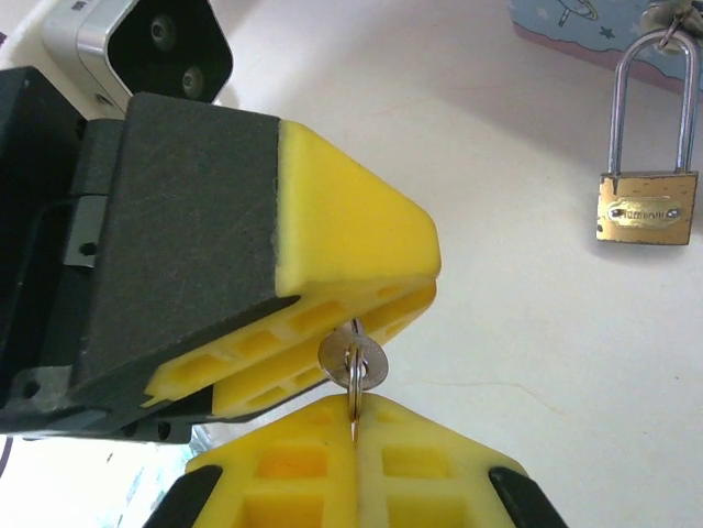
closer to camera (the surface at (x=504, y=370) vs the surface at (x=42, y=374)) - the surface at (x=42, y=374)
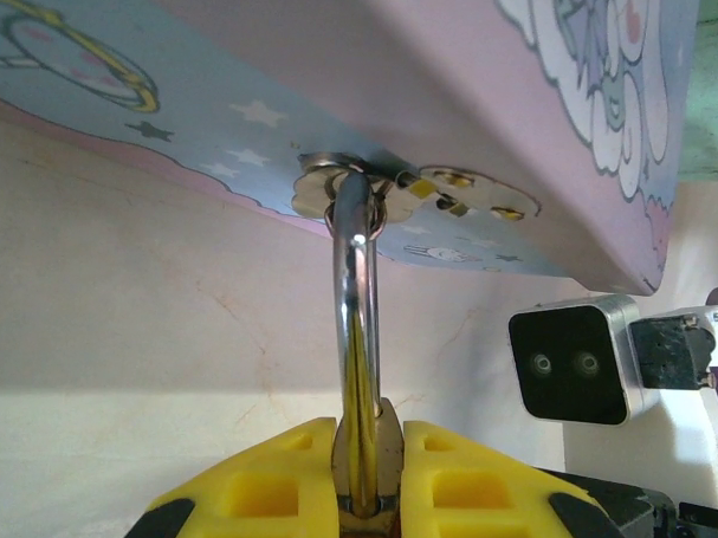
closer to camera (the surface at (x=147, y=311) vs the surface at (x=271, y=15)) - the surface at (x=271, y=15)
